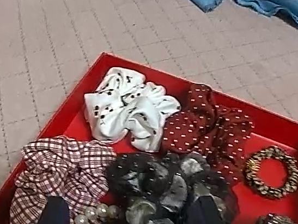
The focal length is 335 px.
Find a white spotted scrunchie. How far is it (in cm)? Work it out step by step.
Location: (130, 110)
Edge pixels: (91, 92), (162, 129)
Size in the image = √((162 − 91)² + (129 − 92)²) = 80 px
Actual size ≈ 6.7 cm
Depth = focal length × actual size ÷ size in the image = 335 × 6.7 ÷ 80 = 28.1 cm
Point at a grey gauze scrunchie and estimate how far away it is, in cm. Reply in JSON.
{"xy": [160, 217], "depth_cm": 21.1}
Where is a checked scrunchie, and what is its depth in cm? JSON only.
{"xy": [62, 184], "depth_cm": 22.3}
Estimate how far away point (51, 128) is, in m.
0.267
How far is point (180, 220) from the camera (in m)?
0.215
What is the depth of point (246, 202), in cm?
27.4
